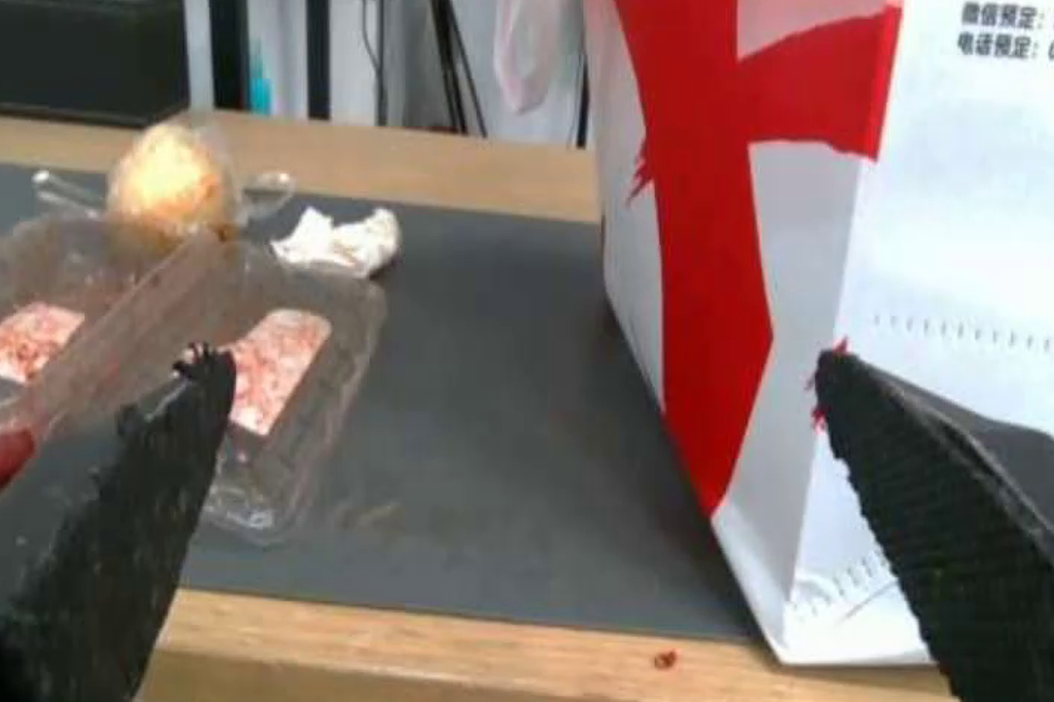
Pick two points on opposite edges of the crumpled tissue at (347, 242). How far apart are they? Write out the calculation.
Real size ≈ 9.3 cm
Edges: (272, 241), (398, 243)
Size in pixels = √((398 − 272)² + (243 − 241)²) = 126 px
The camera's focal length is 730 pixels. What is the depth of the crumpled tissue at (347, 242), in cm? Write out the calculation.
Depth = focal length × real size ÷ size in pixels = 730 × 9.3 ÷ 126 = 53.9 cm
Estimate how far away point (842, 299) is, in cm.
23.6
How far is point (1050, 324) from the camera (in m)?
0.236
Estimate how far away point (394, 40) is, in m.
2.092
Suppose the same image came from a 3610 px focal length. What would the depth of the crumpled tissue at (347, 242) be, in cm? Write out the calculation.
Depth = focal length × real size ÷ size in pixels = 3610 × 9.3 ÷ 126 = 266.5 cm
